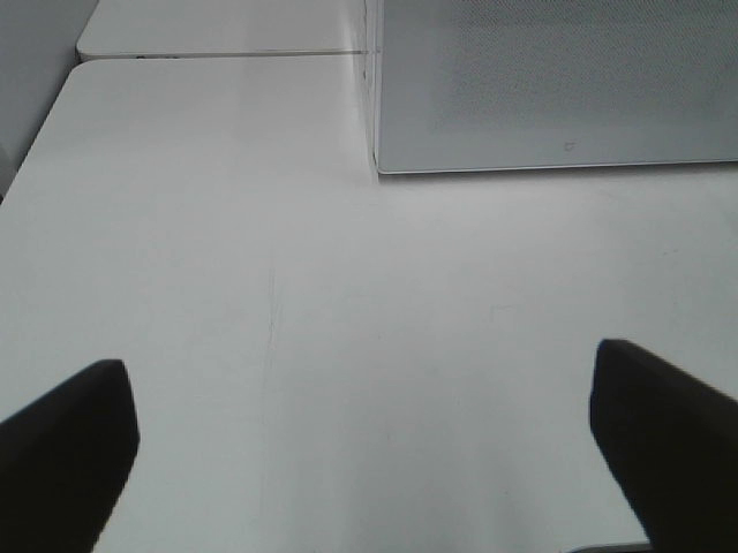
Measure the spot at [173, 55] to the spot at [562, 84], straight line. Use mm. Answer: 457
How far off is the spot at [313, 141] from the spot at [67, 422], in mm? Answer: 496
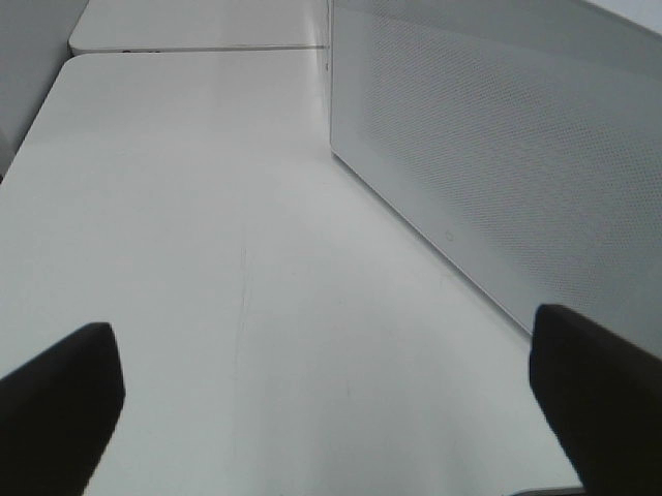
Measure the spot at [110, 39] to the spot at [53, 420], straight line. Use mm. Answer: 712
How far off is the spot at [423, 123] from the spot at [192, 405], in mm? Answer: 265
